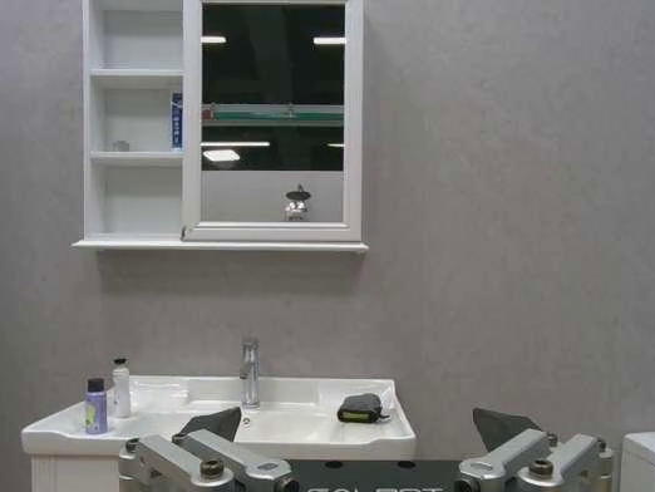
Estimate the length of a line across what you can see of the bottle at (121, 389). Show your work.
Actual size ≈ 14.7 cm
Endpoints: (120, 358), (123, 417)
Apparent size = sqrt((123 - 120)^2 + (417 - 358)^2) = 59 px
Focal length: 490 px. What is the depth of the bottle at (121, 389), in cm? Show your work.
Depth = focal length * actual size / apparent size = 490 * 14.7 / 59 = 122.1 cm
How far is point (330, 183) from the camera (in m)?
1.325
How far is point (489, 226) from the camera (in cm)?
138.8
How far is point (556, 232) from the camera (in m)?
1.384
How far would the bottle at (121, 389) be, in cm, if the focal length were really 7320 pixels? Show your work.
Depth = focal length * actual size / apparent size = 7320 * 14.7 / 59 = 1823.8 cm
